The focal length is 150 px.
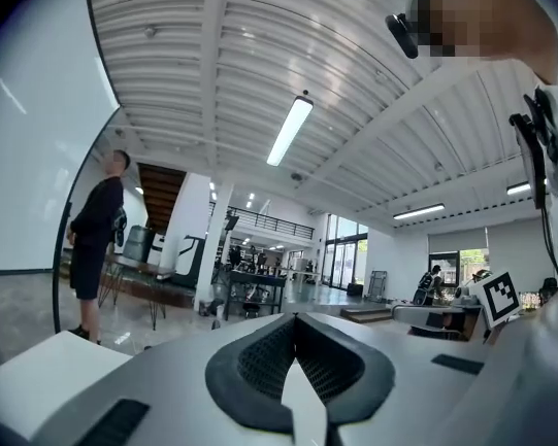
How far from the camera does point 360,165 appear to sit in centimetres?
242.9

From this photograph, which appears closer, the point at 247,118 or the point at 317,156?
the point at 247,118

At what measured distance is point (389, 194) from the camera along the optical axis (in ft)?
9.719

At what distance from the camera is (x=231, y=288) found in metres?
2.599

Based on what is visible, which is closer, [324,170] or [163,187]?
[324,170]

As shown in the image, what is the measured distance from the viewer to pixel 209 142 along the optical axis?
2.235 m

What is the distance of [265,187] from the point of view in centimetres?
346.6

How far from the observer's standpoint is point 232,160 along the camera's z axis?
308.5cm

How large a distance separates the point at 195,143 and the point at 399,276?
6514mm

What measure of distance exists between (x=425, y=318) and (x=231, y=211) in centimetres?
523.8

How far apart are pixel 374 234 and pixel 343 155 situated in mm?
4443

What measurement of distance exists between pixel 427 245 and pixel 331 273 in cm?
341.0

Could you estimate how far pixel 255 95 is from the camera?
5.369 feet

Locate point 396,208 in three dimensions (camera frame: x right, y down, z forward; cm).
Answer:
(298.1, -42.3, 334.7)

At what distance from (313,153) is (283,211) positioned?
121.53 inches

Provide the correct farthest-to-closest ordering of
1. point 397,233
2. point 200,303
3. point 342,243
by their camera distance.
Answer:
point 342,243, point 397,233, point 200,303

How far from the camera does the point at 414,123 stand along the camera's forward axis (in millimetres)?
1335

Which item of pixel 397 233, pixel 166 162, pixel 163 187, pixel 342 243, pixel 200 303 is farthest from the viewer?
pixel 342 243

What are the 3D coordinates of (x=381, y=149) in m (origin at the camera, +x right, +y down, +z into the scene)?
(1.500, -1.138, 1.959)

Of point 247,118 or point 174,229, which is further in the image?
point 174,229

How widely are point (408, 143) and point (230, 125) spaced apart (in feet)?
8.566

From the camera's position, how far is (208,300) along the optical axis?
2485 millimetres

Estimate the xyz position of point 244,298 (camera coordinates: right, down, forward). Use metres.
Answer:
(-0.678, 1.438, 2.782)
